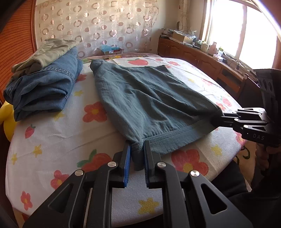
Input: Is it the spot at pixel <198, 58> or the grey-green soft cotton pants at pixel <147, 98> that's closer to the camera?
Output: grey-green soft cotton pants at pixel <147, 98>
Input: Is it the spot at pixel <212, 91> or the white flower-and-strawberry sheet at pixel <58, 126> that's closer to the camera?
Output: white flower-and-strawberry sheet at pixel <58, 126>
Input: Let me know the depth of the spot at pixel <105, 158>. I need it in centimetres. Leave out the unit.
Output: 13.0
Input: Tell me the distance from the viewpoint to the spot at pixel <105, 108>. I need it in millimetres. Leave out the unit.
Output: 161
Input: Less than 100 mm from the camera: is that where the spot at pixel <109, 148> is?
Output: Nope.
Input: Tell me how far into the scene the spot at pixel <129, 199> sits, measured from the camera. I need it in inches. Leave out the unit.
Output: 3.8
